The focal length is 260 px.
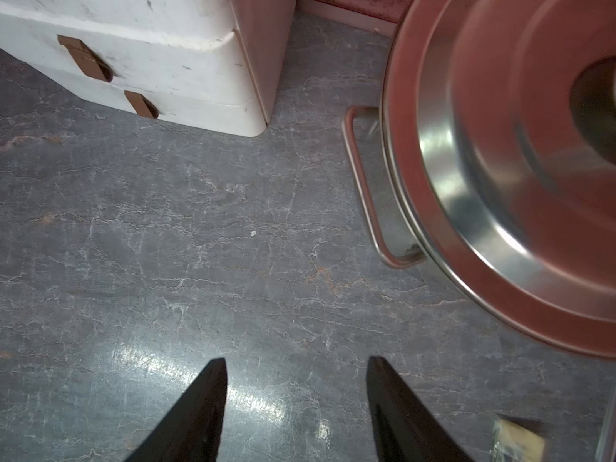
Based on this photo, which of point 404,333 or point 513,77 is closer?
point 513,77

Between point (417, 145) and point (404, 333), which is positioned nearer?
point (417, 145)

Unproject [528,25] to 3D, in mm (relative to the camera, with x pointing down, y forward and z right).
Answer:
(-109, 153, 125)

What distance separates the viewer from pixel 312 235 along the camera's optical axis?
32.4cm

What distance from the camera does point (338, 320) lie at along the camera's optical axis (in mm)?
319

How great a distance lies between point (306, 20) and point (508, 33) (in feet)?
0.876

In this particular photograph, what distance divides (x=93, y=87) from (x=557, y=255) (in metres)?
0.432

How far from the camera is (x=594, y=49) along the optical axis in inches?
5.97

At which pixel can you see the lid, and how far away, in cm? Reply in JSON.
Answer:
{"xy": [528, 220], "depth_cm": 15.0}

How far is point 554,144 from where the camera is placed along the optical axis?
0.149 meters

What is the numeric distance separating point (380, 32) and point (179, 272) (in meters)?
0.387

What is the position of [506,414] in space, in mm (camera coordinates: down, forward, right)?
(198, 317, 229)

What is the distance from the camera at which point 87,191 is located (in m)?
0.322

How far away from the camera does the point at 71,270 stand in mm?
316

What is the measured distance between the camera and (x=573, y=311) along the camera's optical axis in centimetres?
15.6

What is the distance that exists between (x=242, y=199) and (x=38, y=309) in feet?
0.961

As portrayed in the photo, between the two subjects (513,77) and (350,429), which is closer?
(513,77)

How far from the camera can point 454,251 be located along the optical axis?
15.5cm
